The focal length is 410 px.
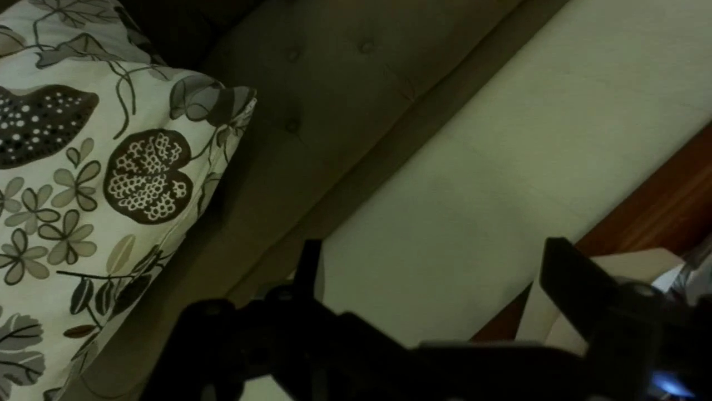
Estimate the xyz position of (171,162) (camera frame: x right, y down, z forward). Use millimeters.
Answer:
(-221, -48, 482)

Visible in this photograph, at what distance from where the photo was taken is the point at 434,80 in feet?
1.91

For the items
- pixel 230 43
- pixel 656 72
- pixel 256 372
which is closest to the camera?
pixel 256 372

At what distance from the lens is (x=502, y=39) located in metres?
0.60

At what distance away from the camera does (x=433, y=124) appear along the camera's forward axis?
25.17 inches

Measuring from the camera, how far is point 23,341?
1.411 feet

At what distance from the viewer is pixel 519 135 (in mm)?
551

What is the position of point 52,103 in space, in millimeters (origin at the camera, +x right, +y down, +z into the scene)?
(-339, -110, 453)

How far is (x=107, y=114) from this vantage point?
463mm

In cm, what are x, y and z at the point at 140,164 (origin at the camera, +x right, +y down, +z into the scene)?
(-25.6, -4.6, 47.9)

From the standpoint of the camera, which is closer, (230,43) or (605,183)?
(605,183)

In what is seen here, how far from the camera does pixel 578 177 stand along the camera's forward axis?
46.6 cm

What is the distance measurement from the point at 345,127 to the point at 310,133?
0.172 feet

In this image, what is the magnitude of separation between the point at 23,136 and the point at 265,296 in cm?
47.7

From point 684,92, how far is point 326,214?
1.557 feet

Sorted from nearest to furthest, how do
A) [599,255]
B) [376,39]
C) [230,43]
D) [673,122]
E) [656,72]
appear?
[599,255]
[673,122]
[656,72]
[376,39]
[230,43]

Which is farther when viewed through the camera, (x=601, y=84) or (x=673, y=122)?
(x=601, y=84)

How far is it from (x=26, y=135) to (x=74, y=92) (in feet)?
0.22

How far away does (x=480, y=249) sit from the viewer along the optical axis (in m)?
0.51

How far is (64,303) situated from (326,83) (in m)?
0.42

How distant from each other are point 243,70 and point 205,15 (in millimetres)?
131

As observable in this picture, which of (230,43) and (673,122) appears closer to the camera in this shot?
(673,122)

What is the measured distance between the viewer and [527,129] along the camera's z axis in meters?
0.55
